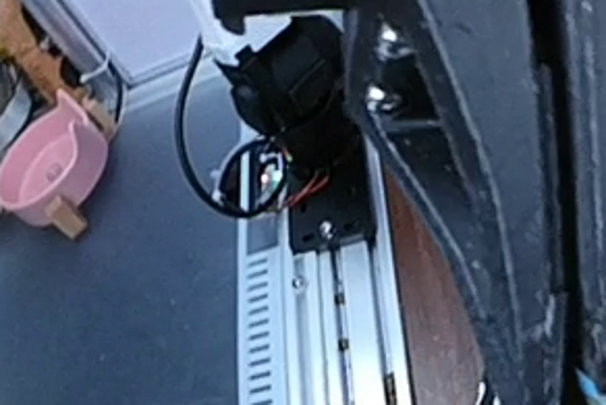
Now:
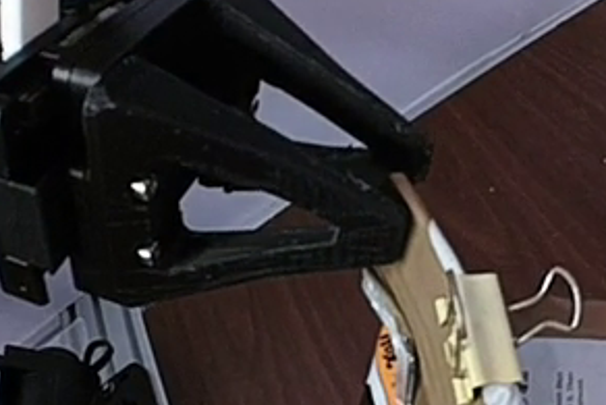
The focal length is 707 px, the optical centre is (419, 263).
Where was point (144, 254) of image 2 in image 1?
moved
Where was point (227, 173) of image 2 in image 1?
moved
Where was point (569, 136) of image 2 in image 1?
out of view
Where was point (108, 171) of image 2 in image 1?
moved
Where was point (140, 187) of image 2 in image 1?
moved
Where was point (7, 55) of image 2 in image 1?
out of view
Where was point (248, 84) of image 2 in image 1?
moved
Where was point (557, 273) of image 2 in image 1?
out of view
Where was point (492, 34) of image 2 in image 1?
out of view
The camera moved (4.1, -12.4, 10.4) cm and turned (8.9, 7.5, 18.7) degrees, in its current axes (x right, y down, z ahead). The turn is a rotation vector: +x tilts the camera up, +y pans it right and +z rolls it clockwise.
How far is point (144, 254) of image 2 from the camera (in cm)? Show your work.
In image 1: it moved, so can't triangulate
Depth ≈ 16.9 cm
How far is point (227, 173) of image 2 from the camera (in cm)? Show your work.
In image 1: it moved, so can't triangulate
Depth ≈ 15.4 cm
